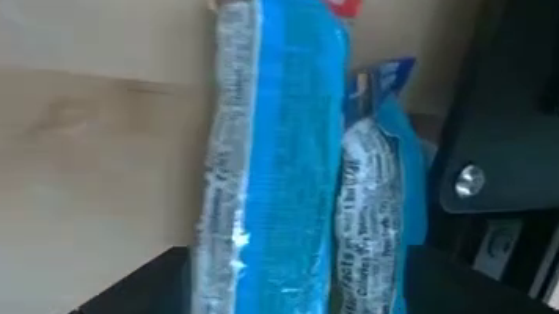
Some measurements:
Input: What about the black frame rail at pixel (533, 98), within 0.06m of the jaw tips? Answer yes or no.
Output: no
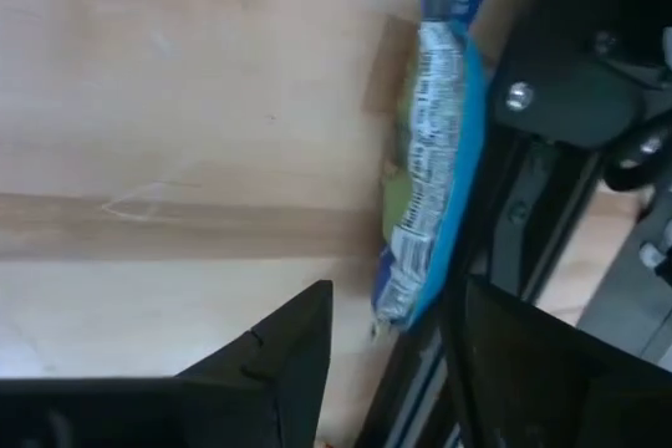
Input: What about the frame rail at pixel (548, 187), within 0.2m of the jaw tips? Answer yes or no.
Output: yes
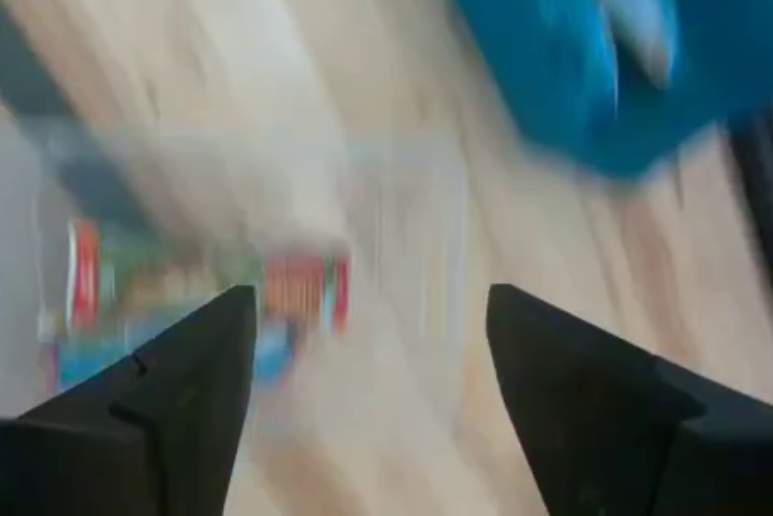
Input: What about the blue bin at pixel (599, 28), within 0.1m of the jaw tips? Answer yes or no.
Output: no
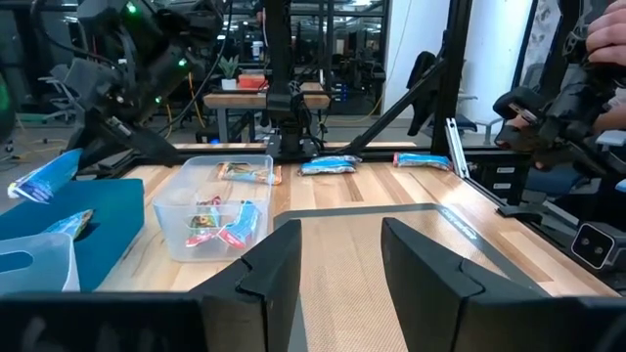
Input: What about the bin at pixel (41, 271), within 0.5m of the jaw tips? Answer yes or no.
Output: yes
